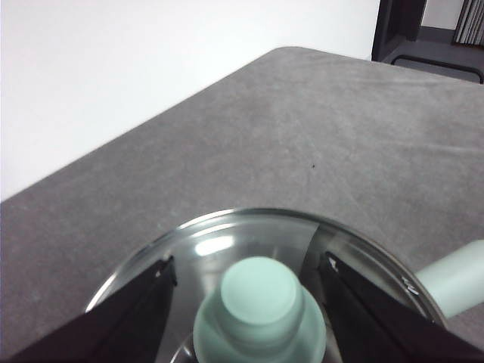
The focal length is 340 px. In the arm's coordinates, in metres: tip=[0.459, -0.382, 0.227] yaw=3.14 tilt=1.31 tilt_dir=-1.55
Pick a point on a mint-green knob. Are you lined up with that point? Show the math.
Mint-green knob: at (259, 317)
Going straight down, the gripper lands at: (250, 268)
Gap right in the image ≈ 0.003 m
Gap up in the image ≈ -0.018 m
Image right, in the arm's axes = (cos(yaw), sin(yaw)) = (cos(3.14), sin(3.14)) = (-1.000, 0.002)
Image up, in the arm's axes = (-sin(yaw), cos(yaw)) = (-0.002, -1.000)
Move = gap right × image right + gap up × image up = 0.003 × (-1.000, 0.002) + (-0.018) × (-0.002, -1.000) = (-0.003, 0.018) m
Goal = tip + move = (0.459, -0.382) + (-0.003, 0.018) = (0.456, -0.364) m
Length of the move = √((-0.003)² + 0.018²) = 0.018 m
Lined up (within 0.02 m)? 0.018 < 0.02, so yes
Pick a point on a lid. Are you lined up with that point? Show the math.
Lid: at (210, 242)
Going straight down, the gripper lands at: (250, 268)
Gap right in the image ≈ -0.027 m
Gap up in the image ≈ 0.060 m
Image right, in the arm's axes = (cos(yaw), sin(yaw)) = (cos(3.14), sin(3.14)) = (-1.000, 0.002)
Image up, in the arm's axes = (-sin(yaw), cos(yaw)) = (-0.002, -1.000)
Move = gap right × image right + gap up × image up = -0.027 × (-1.000, 0.002) + 0.060 × (-0.002, -1.000) = (0.027, -0.060) m
Goal = tip + move = (0.459, -0.382) + (0.027, -0.060) = (0.486, -0.442) m
Length of the move = √(0.027² + (-0.060)²) = 0.066 m
Lined up (within 0.02 m)? 0.066 ≥ 0.02, so no
